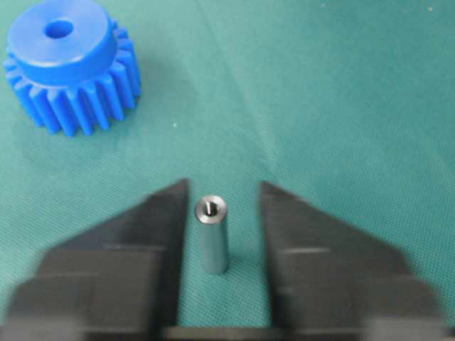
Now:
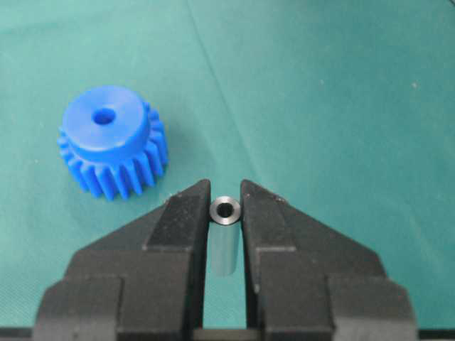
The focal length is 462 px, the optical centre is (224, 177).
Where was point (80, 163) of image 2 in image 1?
[30, 86]
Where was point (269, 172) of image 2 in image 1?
[262, 104]
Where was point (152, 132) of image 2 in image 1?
[119, 52]
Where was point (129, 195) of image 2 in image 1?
[92, 130]
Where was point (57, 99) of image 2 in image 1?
[11, 27]
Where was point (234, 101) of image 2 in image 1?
[220, 27]
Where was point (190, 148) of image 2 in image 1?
[168, 78]
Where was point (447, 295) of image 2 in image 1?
out of view
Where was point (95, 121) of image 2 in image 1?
[47, 35]
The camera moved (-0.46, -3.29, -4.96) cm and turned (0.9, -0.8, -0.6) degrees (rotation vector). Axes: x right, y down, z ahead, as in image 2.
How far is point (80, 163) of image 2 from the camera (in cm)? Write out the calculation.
Same point in image 1: (30, 86)
Lens distortion: small
With the camera's turn undone = (30, 86) rotated by (-0.9, 0.8, 0.6) degrees = (39, 92)
Disparity in y = 92 - 163 = -71 px
Pixels from centre = 92 - 177 = -85 px
Depth = (focal length · move down - pixels from centre · move ahead) / disparity = (462 · (-3.29) - (-85) · (-4.96)) / (-71) = (-1519.98 - 421.6) / (-71) = -1941.58 / (-71) = 27.3 cm
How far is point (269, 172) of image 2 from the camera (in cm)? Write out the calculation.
Same point in image 1: (262, 104)
Lens distortion: small
With the camera's turn undone = (262, 104) rotated by (-0.9, 0.8, 0.6) degrees = (269, 112)
Disparity in y = 112 - 172 = -60 px
Pixels from centre = 112 - 177 = -65 px
Depth = (focal length · move down - pixels from centre · move ahead) / disparity = (462 · (-3.29) - (-65) · (-4.96)) / (-60) = (-1519.98 - 322.4) / (-60) = -1842.38 / (-60) = 30.7 cm
